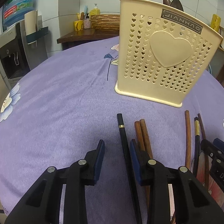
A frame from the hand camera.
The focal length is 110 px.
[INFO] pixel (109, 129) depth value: 0.140 meters
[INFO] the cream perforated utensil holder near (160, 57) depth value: 0.112 meters
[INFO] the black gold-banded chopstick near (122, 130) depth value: 0.136 meters
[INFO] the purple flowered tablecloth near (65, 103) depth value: 0.165 meters
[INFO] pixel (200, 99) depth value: 0.190 meters
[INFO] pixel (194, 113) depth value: 0.163 meters
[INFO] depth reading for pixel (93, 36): 0.535 meters
